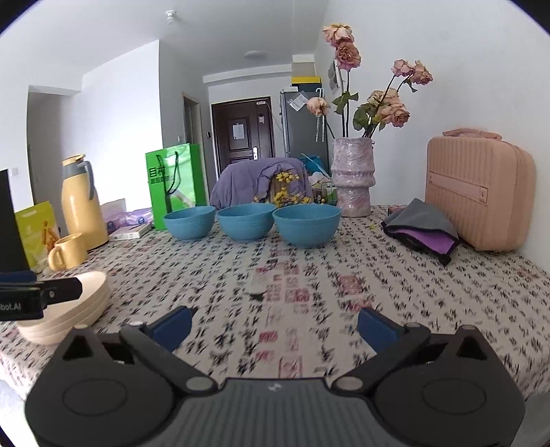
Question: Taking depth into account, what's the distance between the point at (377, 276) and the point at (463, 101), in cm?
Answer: Straight line: 64.8 cm.

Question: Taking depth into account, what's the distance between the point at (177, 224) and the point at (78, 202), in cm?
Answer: Straight line: 39.6 cm.

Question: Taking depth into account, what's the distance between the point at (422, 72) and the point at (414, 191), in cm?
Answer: Straight line: 57.4 cm.

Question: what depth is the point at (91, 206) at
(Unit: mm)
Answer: That's 676 mm.

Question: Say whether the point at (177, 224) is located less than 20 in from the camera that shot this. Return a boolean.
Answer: false

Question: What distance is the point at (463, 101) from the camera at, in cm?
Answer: Looks like 52.1 cm.

